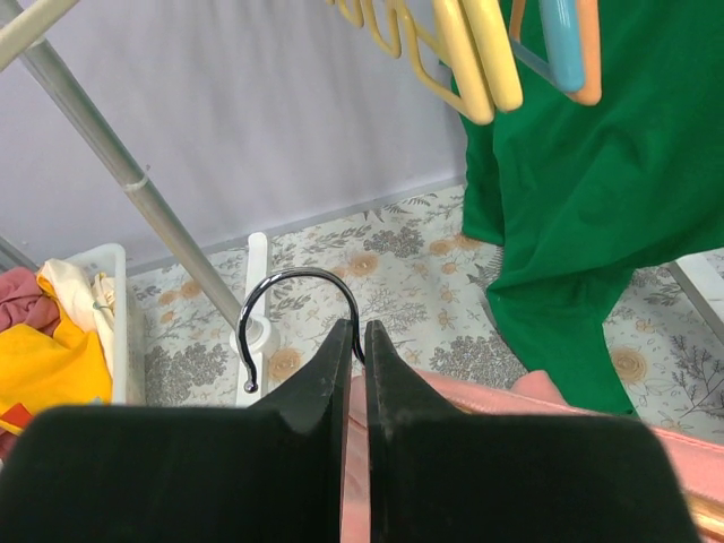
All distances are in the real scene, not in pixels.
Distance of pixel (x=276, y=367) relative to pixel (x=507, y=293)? around 11.0 inches
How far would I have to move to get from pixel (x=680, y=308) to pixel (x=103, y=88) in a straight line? around 27.6 inches
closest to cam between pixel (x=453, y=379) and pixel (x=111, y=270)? pixel (x=453, y=379)
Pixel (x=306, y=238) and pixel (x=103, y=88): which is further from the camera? pixel (x=306, y=238)
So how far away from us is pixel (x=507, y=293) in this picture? around 18.7 inches
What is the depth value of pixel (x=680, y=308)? around 18.0 inches
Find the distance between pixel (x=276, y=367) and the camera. around 20.8 inches
